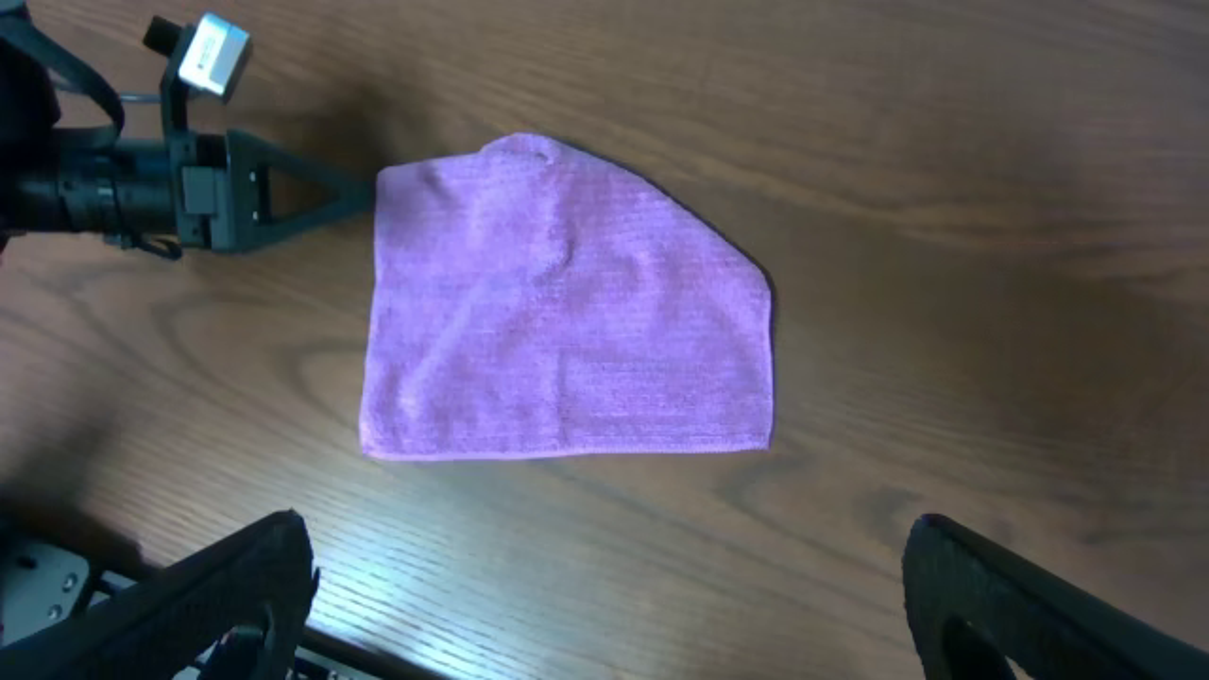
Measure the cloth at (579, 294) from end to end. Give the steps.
True span ≈ 28.5 cm
Edge pixels: (375, 299), (768, 291)
Span in the image = √((768 - 375)² + (299 - 291)²) = 393 px
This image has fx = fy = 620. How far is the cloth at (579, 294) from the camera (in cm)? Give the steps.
Distance = focal length × true span / span in the image = 620 × 28.5 / 393 = 45.0 cm
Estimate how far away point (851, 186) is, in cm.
45.6
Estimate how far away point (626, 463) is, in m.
0.42
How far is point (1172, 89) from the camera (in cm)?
45.7
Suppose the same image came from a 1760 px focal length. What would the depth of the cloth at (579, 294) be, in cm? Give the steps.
Distance = focal length × true span / span in the image = 1760 × 28.5 / 393 = 127.6 cm
